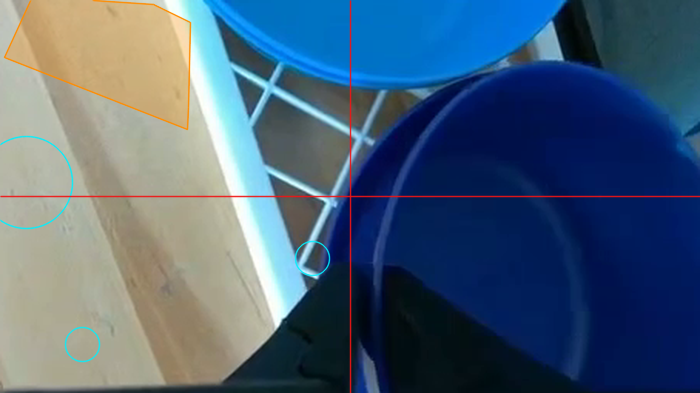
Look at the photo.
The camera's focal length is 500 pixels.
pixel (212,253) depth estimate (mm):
173
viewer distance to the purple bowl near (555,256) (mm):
156
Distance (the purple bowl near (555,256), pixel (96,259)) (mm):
148
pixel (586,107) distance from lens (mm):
133
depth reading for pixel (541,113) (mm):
136
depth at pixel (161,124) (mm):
168
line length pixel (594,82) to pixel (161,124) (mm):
132
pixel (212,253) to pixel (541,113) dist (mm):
114
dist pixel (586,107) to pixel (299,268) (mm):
99
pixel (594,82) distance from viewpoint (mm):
127
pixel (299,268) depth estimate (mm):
168
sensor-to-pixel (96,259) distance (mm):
162
